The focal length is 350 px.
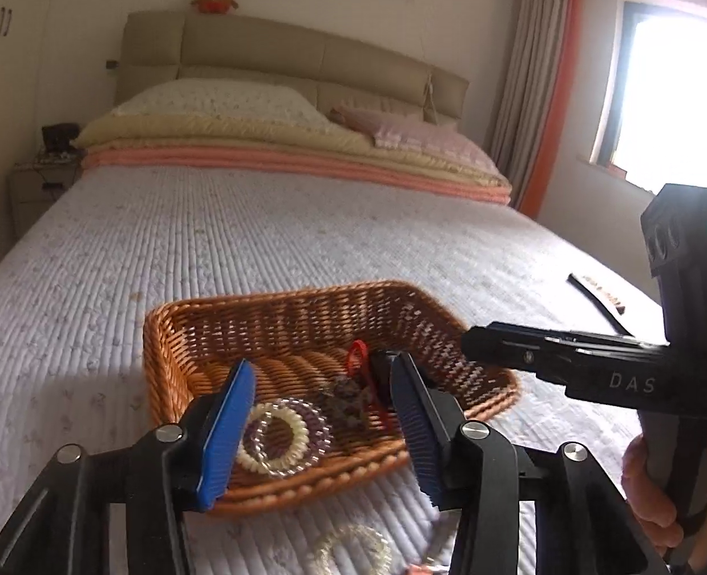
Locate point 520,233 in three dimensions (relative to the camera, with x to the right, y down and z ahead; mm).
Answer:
(580, -180, 1113)

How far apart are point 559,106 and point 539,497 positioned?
7.651 feet

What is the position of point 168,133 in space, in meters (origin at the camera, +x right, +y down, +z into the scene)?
(-0.533, -0.451, 0.852)

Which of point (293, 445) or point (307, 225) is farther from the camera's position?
point (307, 225)

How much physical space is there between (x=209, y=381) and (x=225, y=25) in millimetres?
1600

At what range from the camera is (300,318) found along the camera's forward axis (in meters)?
0.329

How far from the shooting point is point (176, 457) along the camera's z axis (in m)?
0.069

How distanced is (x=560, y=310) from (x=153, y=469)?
0.719 meters

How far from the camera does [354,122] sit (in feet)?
4.194

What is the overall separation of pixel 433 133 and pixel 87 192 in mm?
1267

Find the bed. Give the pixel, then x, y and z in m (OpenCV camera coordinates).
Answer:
(209, 242), at (-0.224, -0.070, 0.514)

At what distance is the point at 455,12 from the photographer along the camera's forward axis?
5.331 ft

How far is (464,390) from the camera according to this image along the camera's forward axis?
0.319 m

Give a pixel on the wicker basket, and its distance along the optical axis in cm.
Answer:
(188, 322), 27.1 cm

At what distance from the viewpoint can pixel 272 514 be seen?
0.646ft

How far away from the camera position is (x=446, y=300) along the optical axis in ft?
1.738

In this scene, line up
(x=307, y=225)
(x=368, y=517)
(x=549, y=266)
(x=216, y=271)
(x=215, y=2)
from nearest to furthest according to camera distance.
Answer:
(x=368, y=517) → (x=216, y=271) → (x=307, y=225) → (x=549, y=266) → (x=215, y=2)

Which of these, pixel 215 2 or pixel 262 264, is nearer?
pixel 262 264

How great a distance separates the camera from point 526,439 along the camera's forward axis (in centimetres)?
30.4

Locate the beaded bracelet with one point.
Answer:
(353, 559)
